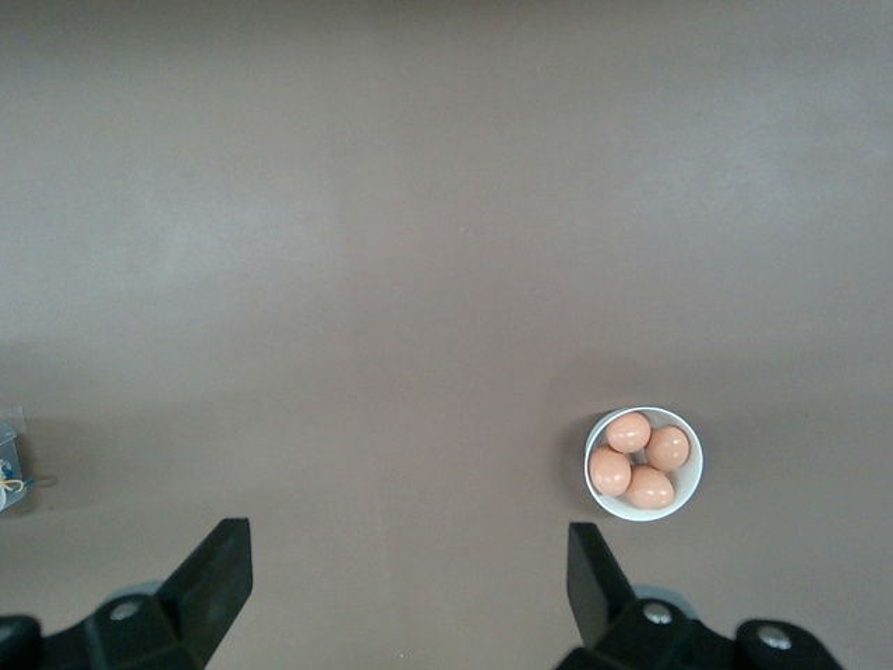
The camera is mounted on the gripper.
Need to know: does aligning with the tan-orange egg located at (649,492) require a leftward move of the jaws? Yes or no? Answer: No.
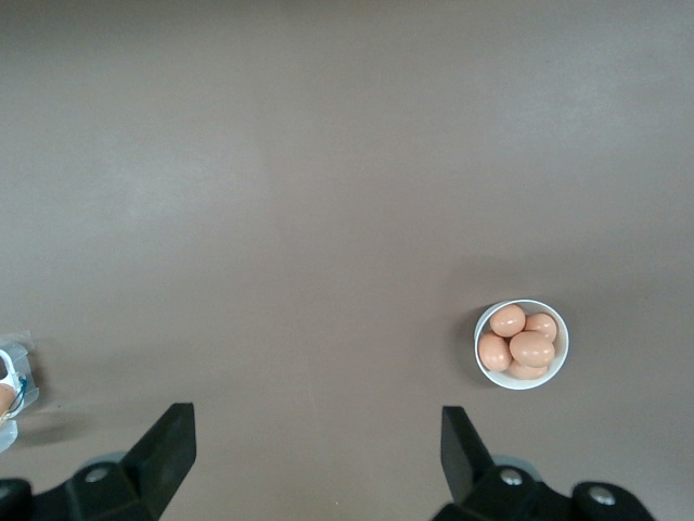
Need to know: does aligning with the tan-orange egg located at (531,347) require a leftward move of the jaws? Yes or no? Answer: No.
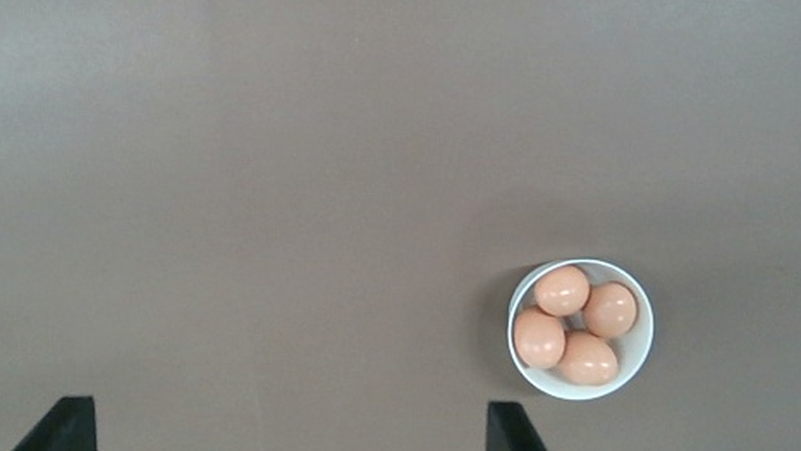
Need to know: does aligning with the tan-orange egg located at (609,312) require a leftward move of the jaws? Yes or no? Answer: No.
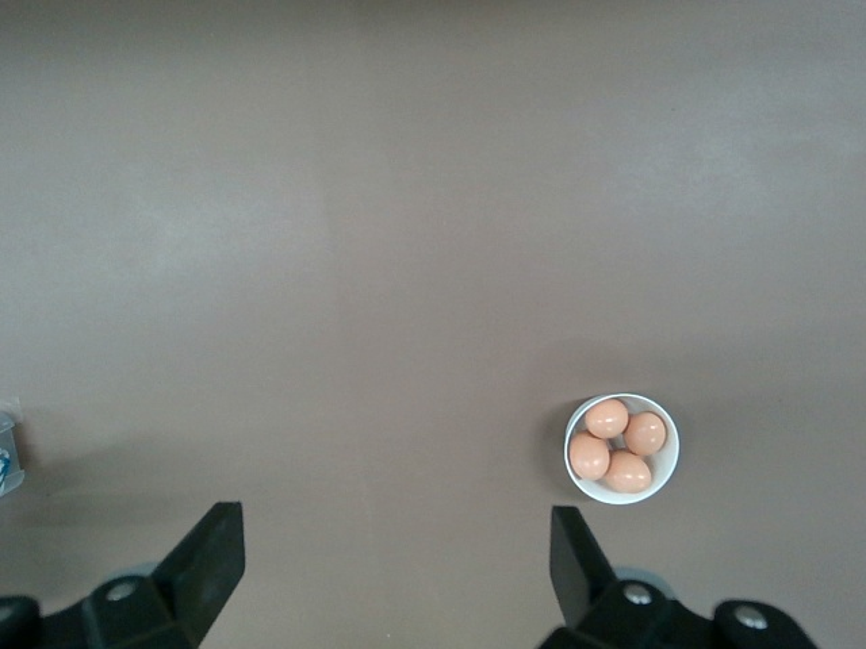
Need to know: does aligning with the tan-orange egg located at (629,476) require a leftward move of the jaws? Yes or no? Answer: No.
